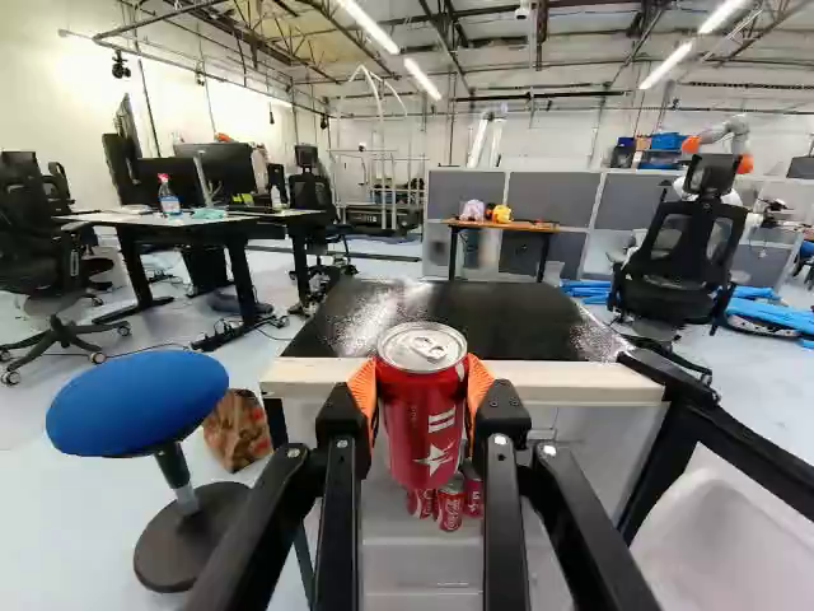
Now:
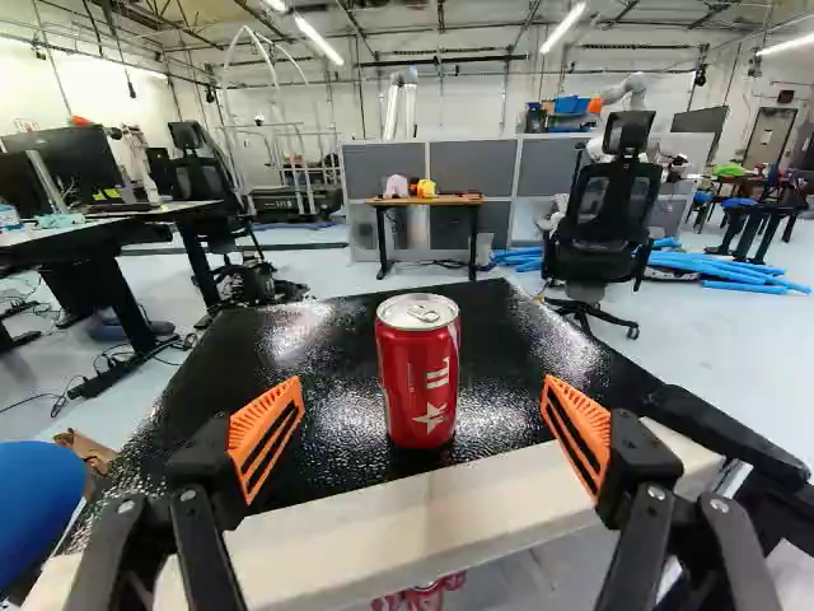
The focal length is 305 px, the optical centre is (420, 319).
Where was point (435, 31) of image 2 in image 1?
[531, 68]
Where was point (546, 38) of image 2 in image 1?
[647, 75]
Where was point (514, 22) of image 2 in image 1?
[614, 59]
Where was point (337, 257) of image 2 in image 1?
[410, 270]
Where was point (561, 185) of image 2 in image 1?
[642, 220]
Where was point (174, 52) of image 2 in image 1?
[300, 85]
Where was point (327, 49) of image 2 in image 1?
[427, 85]
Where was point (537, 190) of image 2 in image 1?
[616, 224]
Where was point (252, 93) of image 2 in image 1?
[358, 122]
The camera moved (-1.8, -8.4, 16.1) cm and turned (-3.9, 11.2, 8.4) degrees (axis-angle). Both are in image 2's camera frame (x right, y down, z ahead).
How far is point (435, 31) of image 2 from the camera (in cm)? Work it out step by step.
Match in image 1: (531, 68)
Lens distortion: small
Without the rotation = (531, 68) rotated by (3.9, -11.2, -8.4) degrees = (433, 33)
Parallax in x = 433 - 435 = -2 px, too small to triangulate
Estimated depth ≈ 591.5 cm
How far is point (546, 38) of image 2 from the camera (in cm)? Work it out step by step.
Match in image 1: (647, 75)
Lens distortion: too large to triangulate
Estimated depth ≈ 611.8 cm
